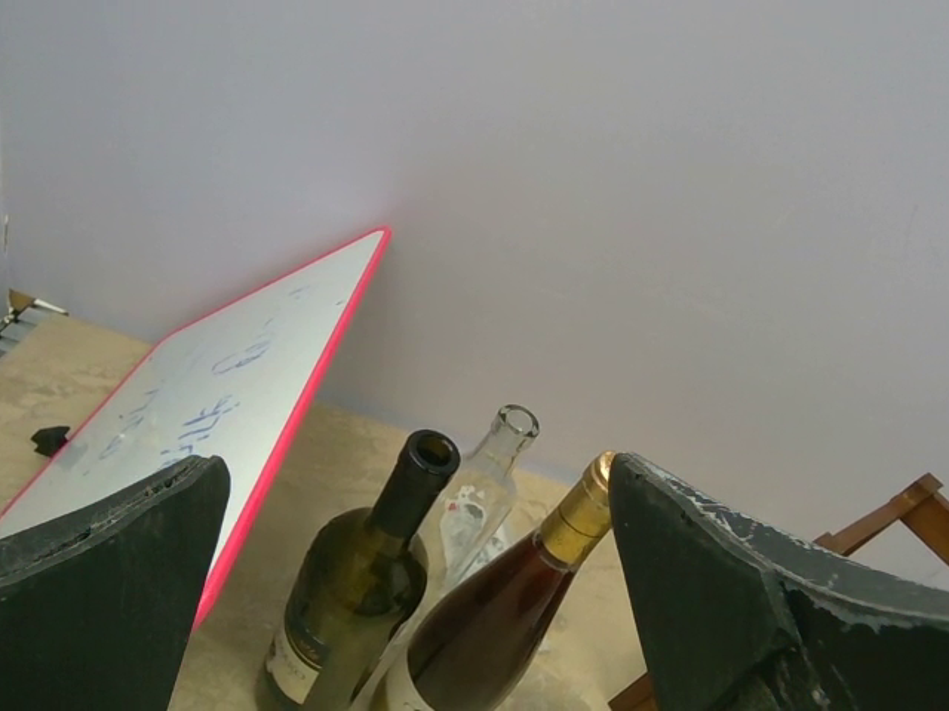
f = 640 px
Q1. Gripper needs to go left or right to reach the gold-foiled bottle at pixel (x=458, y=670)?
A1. right

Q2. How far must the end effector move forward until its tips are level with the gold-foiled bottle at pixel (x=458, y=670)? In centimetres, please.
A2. about 4.2 cm

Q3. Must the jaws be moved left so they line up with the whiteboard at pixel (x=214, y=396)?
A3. yes

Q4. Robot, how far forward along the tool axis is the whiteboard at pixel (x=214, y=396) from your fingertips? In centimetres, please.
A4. about 19.6 cm

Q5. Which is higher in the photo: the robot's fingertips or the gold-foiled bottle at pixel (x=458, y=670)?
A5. the robot's fingertips

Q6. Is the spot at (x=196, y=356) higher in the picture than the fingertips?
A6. yes

